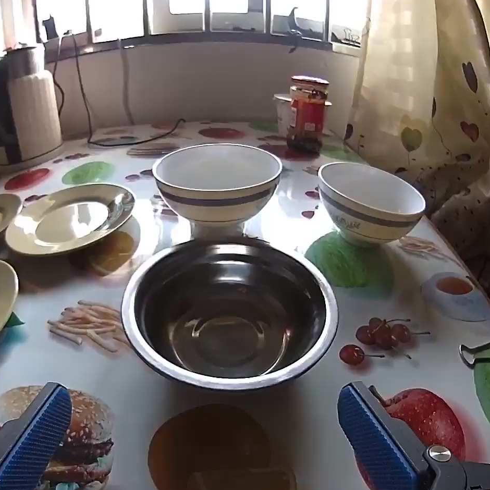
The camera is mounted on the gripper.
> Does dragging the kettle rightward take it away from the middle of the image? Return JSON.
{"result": "no"}
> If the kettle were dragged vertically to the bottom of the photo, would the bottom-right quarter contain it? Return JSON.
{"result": "no"}
